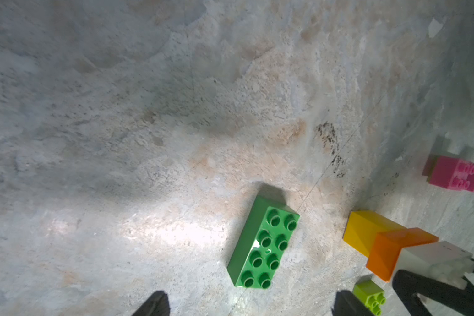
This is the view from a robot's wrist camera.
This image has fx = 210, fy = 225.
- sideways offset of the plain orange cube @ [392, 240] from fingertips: right by 11.7 cm
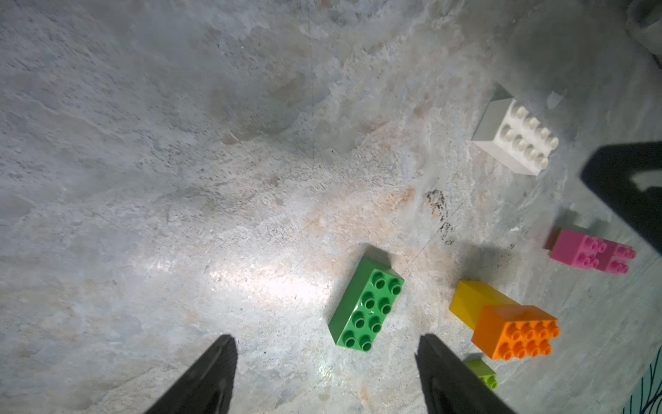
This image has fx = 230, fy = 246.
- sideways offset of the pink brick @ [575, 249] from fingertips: right by 24.6 cm
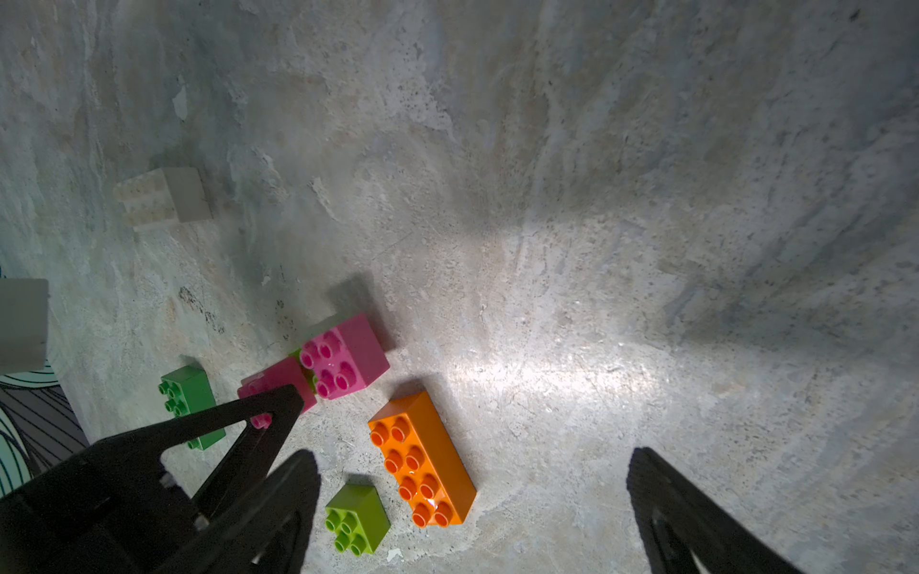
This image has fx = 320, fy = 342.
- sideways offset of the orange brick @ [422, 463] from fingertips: left by 2.4 cm
